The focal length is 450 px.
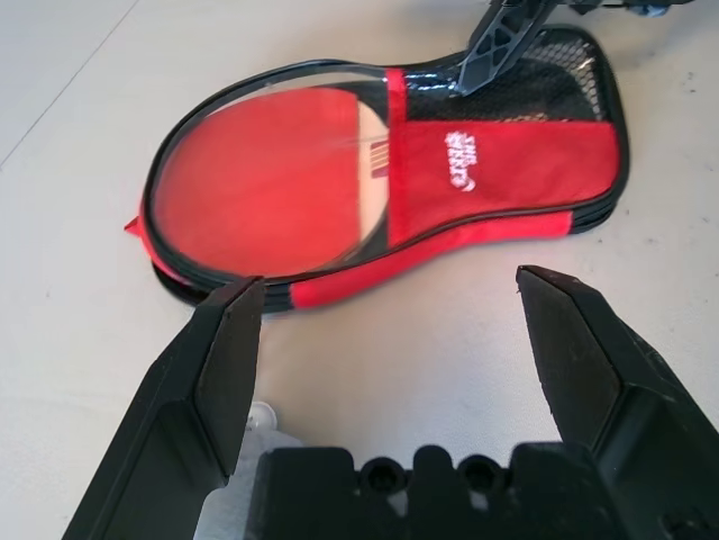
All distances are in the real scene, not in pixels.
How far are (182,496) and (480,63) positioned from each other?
26.6cm

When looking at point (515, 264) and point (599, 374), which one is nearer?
point (599, 374)

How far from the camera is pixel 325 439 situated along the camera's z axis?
8.08 inches

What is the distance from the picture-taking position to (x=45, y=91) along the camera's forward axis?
409 millimetres

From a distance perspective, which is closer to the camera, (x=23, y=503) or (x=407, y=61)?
(x=23, y=503)

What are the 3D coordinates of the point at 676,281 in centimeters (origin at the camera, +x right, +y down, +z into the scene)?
(14.9, 0.4, 20.7)

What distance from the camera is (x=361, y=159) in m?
0.27

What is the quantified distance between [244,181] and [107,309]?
0.11 meters

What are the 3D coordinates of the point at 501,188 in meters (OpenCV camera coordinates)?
(0.076, -0.045, 0.236)

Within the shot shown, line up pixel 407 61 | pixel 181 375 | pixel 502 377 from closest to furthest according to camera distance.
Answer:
pixel 181 375 < pixel 502 377 < pixel 407 61

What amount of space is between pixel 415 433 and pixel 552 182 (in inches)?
5.70

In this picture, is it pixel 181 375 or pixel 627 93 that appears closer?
pixel 181 375

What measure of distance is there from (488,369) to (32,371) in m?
0.25

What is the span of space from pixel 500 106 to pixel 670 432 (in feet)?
0.77

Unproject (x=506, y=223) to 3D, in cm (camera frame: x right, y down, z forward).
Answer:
(7.5, -2.5, 22.7)

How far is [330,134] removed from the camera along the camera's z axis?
28.2 centimetres

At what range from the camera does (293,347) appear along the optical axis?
0.23 m

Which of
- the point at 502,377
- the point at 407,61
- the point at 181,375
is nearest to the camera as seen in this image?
the point at 181,375

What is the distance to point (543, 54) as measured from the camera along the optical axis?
27.3 cm

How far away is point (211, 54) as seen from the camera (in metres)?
0.39

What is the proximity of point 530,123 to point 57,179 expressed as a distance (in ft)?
1.12

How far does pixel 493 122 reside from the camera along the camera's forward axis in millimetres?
258

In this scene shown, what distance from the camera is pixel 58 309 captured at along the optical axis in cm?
27.2
